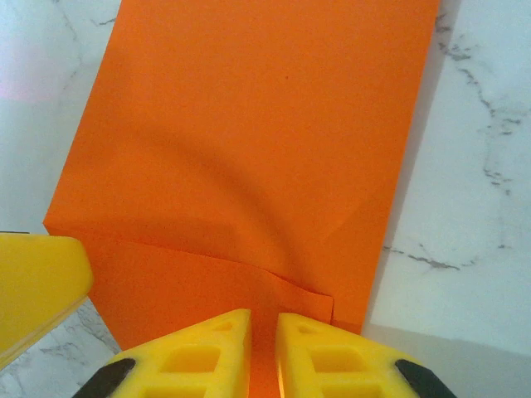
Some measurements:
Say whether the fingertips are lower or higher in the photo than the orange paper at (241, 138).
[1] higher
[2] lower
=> [2]
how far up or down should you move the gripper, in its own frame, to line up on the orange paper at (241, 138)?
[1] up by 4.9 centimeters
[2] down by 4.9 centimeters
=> [1]
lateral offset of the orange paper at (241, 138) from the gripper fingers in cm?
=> Left by 0.8 centimeters
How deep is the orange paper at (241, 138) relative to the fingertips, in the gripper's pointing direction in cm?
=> 2.3 centimeters
